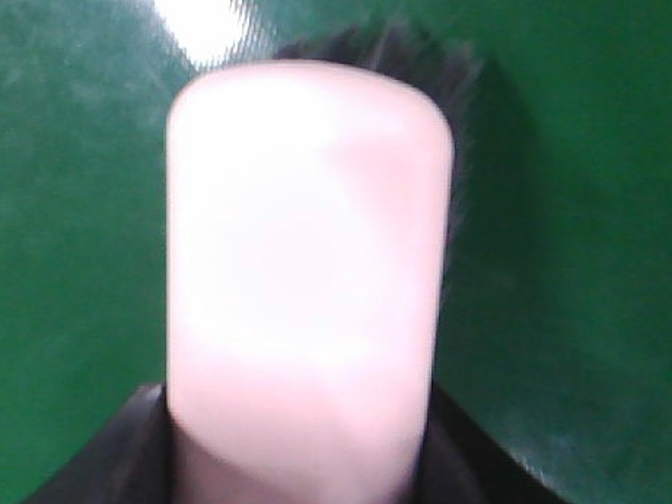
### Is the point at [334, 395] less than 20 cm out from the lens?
yes

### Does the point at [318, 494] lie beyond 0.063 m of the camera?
yes

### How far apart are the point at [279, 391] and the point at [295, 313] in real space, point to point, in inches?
0.5 in

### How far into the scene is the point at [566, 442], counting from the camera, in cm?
17.0 cm

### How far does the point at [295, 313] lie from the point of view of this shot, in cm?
9.8 cm

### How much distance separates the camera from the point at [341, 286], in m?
0.097 m

